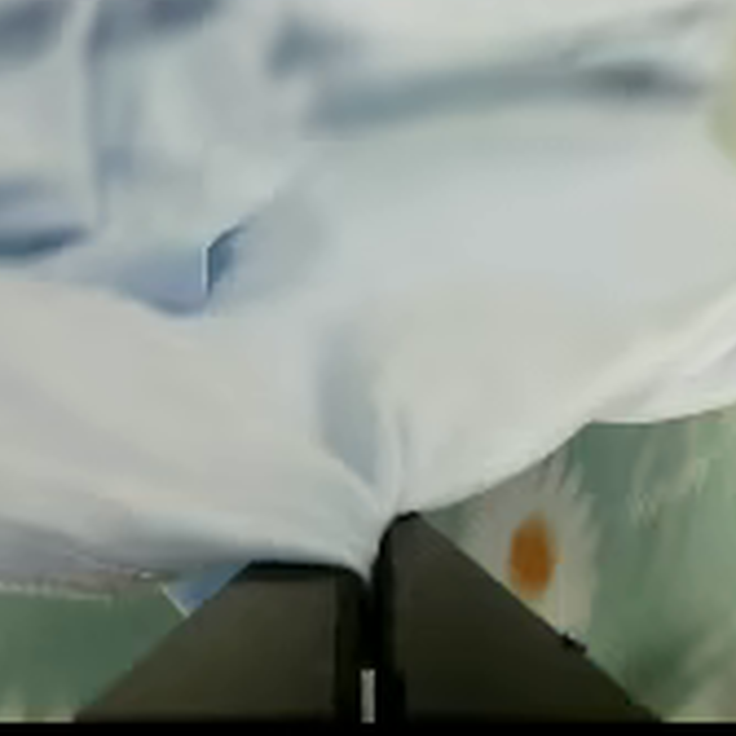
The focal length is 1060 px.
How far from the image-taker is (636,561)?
0.648m

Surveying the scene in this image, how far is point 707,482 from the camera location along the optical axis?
27.72 inches

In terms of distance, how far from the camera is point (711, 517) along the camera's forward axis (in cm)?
70.3

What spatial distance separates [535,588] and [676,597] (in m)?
0.134

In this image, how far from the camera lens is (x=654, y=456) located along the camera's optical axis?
669 millimetres

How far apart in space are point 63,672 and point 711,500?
1.515 feet

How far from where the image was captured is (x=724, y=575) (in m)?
0.707

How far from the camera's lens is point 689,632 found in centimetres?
67.5

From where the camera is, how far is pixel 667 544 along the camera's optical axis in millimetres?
670

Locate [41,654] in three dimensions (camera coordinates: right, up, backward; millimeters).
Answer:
(-121, -106, -394)

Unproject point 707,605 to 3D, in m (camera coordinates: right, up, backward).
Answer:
(0.222, -0.156, -0.690)

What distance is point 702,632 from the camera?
2.242 feet

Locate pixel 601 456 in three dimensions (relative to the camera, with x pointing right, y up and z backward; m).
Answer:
(0.140, -0.053, -0.635)

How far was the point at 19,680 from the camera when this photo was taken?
38.8 centimetres
